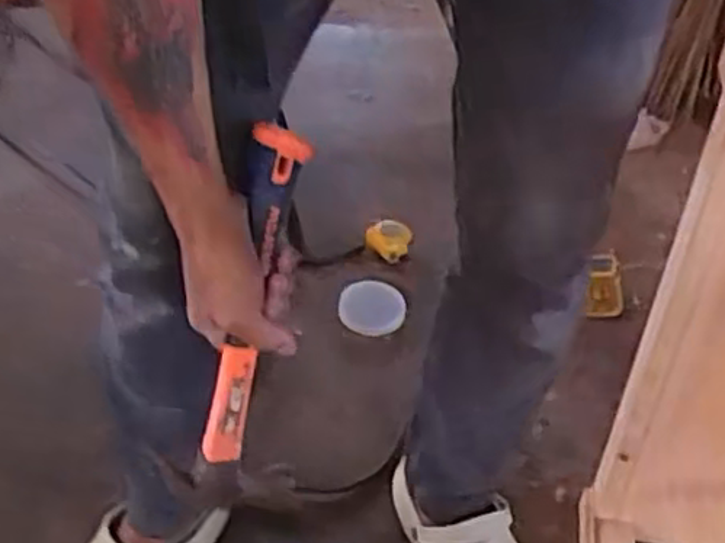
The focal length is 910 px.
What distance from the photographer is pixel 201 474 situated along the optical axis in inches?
29.26

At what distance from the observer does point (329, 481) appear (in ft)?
3.558

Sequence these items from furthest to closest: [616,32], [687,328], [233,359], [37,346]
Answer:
[37,346]
[687,328]
[233,359]
[616,32]

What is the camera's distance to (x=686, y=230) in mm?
768

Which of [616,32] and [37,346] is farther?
[37,346]

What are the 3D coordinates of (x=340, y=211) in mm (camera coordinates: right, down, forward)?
(-34, -91, 1372)

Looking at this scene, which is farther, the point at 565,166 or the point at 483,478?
the point at 483,478

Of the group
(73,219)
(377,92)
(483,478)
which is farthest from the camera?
(377,92)

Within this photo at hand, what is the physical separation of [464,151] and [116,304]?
306 millimetres

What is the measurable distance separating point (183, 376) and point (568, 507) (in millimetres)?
503

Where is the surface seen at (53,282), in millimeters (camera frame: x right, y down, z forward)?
(-465, 17, 1335)

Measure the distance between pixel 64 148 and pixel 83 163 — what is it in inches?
1.76

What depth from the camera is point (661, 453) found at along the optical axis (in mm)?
919

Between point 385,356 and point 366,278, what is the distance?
127 mm

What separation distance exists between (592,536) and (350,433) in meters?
0.307

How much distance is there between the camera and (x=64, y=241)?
1395 millimetres

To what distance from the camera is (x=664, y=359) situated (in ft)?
2.722

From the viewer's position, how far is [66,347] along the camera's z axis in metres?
1.273

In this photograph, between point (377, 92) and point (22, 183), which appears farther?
point (377, 92)

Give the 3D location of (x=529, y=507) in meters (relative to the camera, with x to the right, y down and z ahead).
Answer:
(0.182, 0.259, 1.038)

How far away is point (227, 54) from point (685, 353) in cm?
47.8

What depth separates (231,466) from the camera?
29.87 inches

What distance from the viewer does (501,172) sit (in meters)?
0.650
